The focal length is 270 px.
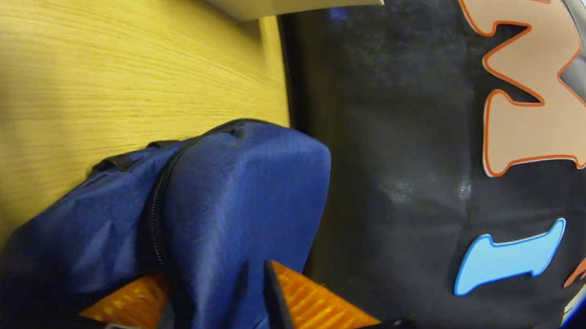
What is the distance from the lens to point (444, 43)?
433mm

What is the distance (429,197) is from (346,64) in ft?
1.180

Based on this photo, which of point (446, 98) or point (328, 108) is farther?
point (328, 108)

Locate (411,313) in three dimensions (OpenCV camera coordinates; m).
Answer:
(0.323, 0.403, 0.532)

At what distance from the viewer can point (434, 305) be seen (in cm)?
50.6

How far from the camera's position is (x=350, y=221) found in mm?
597

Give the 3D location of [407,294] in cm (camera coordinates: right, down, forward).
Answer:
(29.3, 33.8, 53.5)

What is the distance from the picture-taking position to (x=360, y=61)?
0.542 metres

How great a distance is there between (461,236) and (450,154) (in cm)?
19.4

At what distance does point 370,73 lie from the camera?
0.535 meters

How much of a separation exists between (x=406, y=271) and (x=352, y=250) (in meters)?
0.145

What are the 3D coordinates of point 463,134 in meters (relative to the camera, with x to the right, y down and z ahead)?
(0.340, -0.067, 0.454)

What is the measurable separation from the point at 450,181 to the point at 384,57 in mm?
310

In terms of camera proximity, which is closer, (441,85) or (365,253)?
(441,85)

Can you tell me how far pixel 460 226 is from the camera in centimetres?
47.4

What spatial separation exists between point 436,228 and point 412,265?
0.110 m

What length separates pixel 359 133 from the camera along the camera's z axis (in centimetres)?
56.7

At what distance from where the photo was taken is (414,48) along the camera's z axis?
471mm

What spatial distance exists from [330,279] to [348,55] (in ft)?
2.001

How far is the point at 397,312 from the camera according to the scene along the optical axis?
0.548m

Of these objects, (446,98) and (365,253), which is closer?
(446,98)
